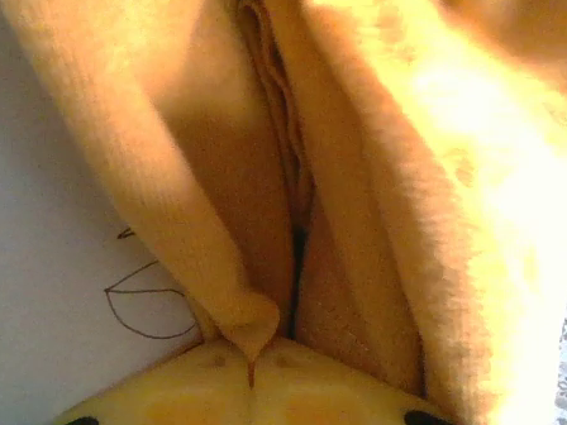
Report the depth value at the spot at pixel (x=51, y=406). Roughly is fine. That's 6 centimetres.
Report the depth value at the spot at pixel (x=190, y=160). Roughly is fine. That's 7 centimetres.
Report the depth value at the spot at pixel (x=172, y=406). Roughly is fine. That's 7 centimetres.
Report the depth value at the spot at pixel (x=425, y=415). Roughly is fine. That's 7 centimetres.
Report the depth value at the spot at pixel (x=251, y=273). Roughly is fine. That's 8 centimetres.
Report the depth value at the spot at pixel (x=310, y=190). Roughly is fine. That's 8 centimetres.
